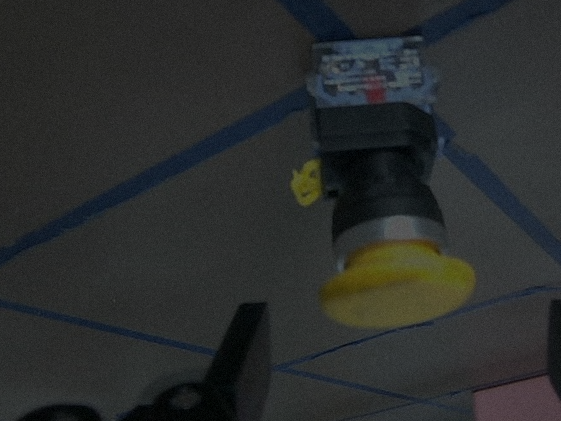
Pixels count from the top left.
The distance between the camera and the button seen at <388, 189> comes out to fourteen centimetres.
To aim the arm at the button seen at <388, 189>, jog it one centimetre to the left and four centimetres up.
